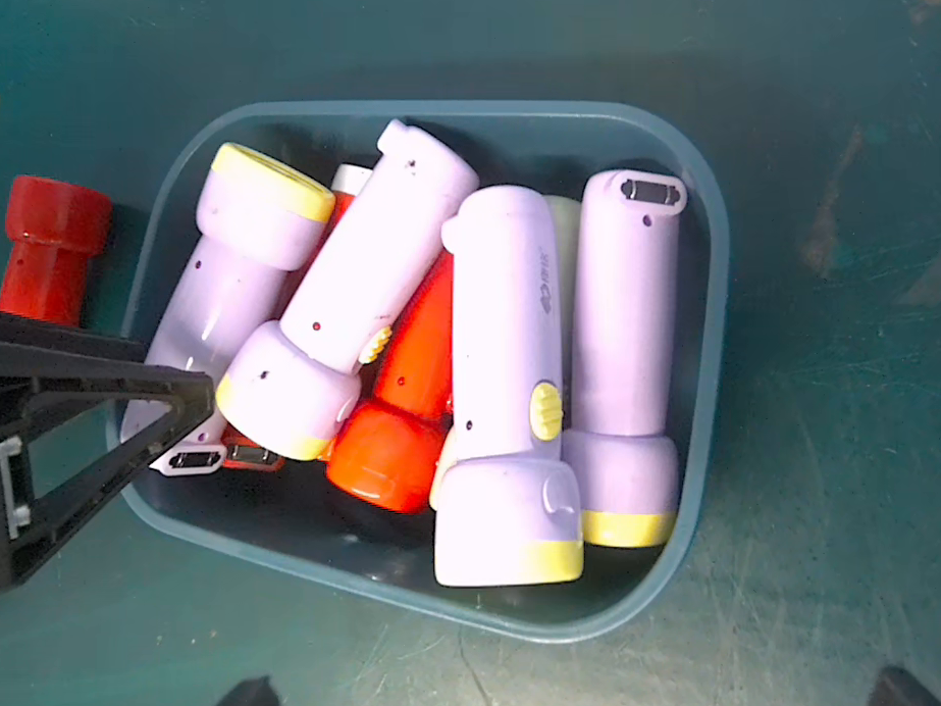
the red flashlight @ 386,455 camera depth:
0.256 m
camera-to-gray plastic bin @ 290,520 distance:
0.274 m
